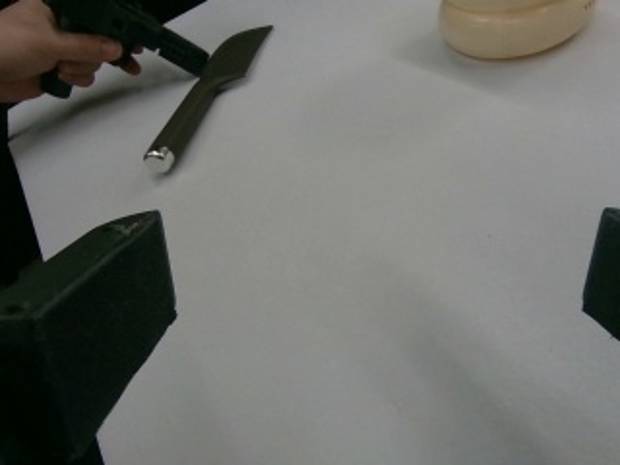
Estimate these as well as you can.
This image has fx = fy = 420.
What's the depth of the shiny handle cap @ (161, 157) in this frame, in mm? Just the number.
305
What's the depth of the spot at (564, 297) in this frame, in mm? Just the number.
156
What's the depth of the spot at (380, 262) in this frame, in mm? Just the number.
198
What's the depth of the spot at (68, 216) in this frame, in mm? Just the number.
317
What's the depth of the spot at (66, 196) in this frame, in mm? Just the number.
338
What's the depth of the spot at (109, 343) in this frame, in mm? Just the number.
71
